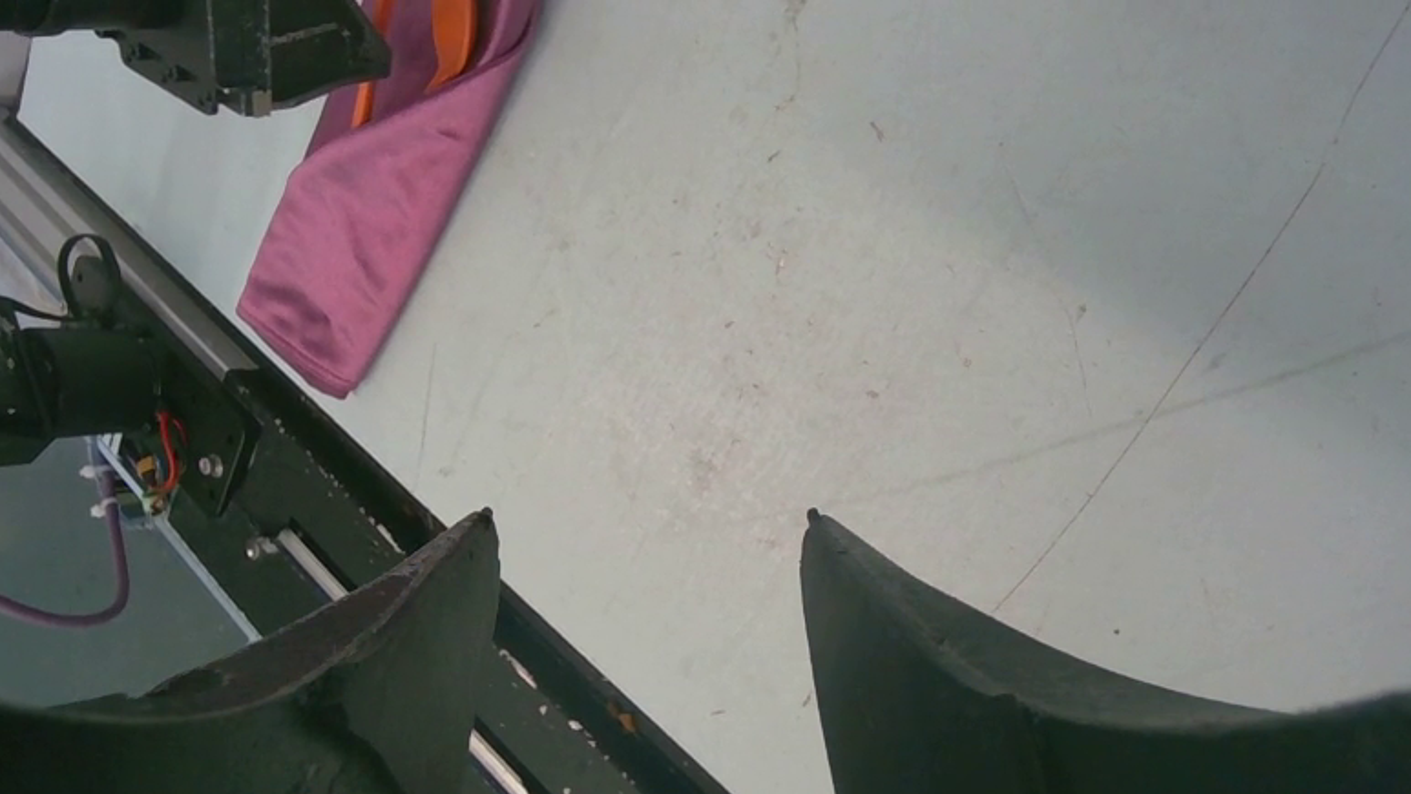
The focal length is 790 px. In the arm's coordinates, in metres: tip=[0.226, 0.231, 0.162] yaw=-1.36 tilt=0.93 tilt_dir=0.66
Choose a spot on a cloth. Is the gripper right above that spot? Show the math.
Cloth: pixel (373, 190)
Spot straight below the gripper: (864, 456)
Offset right in the image ≈ -0.212 m
Offset up in the image ≈ 0.111 m
Image right, in the arm's axes = (cos(yaw), sin(yaw)) = (cos(-1.36), sin(-1.36)) = (0.209, -0.978)
Image up, in the arm's axes = (-sin(yaw), cos(yaw)) = (0.978, 0.209)
Move = offset right × image right + offset up × image up = -0.212 × (0.209, -0.978) + 0.111 × (0.978, 0.209) = (0.064, 0.231) m
Goal = tip + move = (0.226, 0.231) + (0.064, 0.231) = (0.290, 0.462) m
Length of the move = √(0.064² + 0.231²) = 0.240 m
Lined up (within 0.02 m)? 0.240 ≥ 0.02, so no
